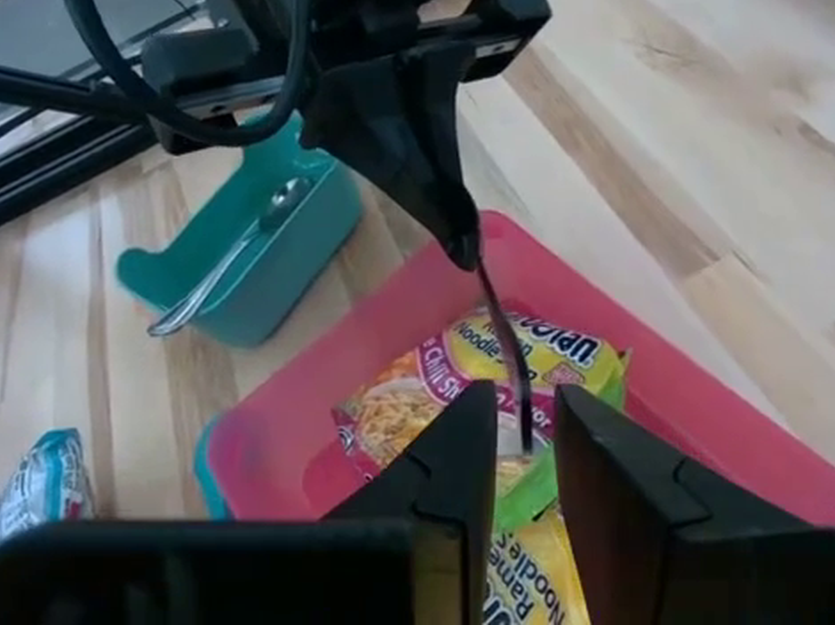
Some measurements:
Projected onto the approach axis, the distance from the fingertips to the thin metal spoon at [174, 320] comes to 20.2 cm.
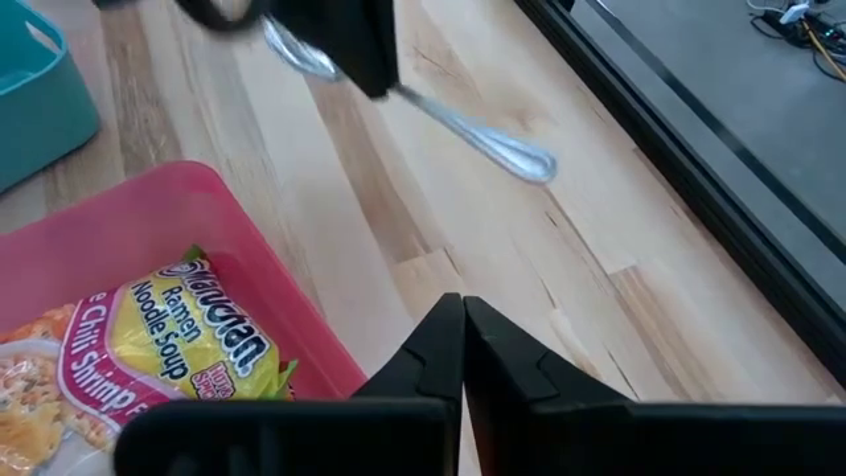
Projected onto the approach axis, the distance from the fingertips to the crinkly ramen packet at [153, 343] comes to 4.6 cm.
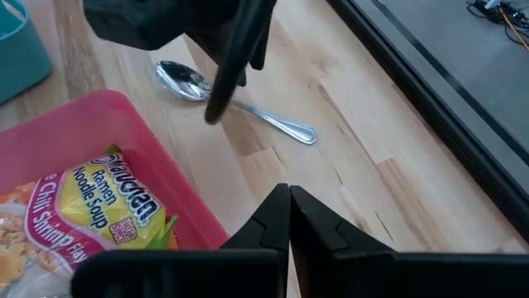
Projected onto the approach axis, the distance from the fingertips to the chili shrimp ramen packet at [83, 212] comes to 4.1 cm.
